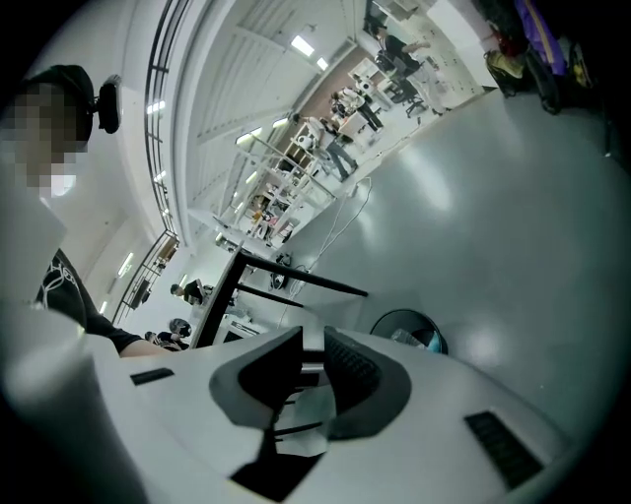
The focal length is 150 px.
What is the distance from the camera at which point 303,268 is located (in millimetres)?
1803

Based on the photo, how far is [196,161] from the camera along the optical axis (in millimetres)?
2302

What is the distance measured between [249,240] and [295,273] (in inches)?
120.38

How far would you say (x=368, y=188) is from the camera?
1.460 metres

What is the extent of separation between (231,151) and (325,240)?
4002mm

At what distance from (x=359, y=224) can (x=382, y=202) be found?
276 millimetres

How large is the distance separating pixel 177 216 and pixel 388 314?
14.874ft

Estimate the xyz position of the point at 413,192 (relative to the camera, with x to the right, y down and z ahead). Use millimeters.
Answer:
(707, -450, 907)

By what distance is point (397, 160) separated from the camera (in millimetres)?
1254

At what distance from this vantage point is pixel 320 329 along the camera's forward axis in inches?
39.72

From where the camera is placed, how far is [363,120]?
2.433m

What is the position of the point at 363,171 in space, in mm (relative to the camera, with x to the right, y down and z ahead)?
(890, -1532, 2454)

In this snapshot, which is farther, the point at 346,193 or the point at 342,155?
the point at 342,155

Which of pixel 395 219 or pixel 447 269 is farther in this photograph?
pixel 395 219

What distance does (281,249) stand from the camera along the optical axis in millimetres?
3246

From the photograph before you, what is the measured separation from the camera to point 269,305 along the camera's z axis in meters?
2.107

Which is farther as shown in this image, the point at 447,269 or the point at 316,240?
the point at 316,240
